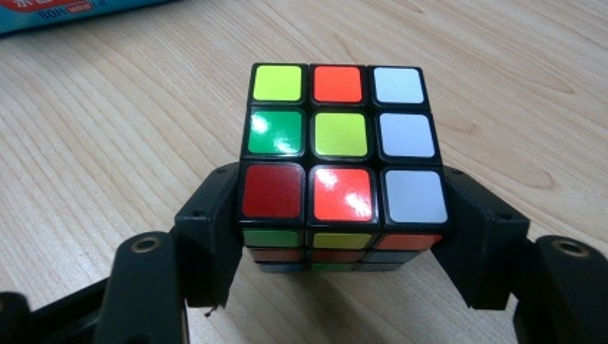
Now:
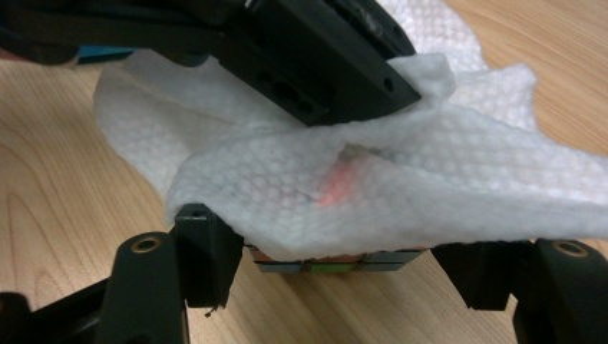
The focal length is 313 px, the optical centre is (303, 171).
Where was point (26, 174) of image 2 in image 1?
out of view
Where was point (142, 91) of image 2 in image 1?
out of view
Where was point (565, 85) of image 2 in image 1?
[515, 15]
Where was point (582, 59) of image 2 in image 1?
out of view
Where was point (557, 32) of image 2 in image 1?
out of view
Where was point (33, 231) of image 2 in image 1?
out of view
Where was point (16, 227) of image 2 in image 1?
out of view
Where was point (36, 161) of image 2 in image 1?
out of view
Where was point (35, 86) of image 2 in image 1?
out of view
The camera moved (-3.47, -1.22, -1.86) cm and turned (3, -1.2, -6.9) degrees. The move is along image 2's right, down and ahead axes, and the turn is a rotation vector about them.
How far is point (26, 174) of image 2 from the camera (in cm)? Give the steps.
Same point in image 1: out of view, so can't triangulate
Estimated depth: about 16.6 cm
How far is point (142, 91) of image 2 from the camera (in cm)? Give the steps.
Same point in image 1: out of view, so can't triangulate
Estimated depth: about 7.4 cm
